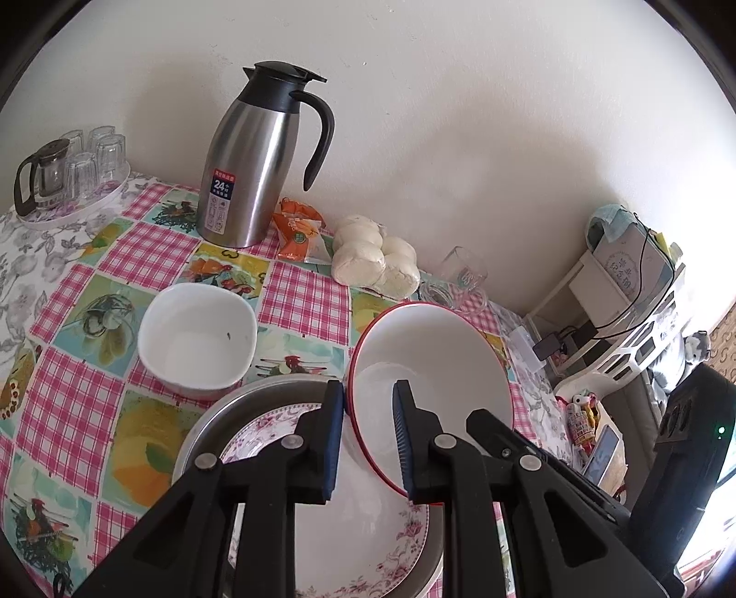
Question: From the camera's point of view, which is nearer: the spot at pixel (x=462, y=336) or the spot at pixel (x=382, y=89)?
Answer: spot at pixel (x=462, y=336)

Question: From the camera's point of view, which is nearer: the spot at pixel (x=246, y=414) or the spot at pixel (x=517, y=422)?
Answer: spot at pixel (x=246, y=414)

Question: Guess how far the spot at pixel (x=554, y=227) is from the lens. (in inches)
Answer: 22.5

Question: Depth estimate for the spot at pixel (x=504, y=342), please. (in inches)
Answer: 22.7

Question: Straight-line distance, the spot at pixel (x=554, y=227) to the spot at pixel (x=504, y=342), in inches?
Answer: 12.9

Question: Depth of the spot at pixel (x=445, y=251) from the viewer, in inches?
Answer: 24.5

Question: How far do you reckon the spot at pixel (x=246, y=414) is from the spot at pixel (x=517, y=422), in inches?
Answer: 17.5

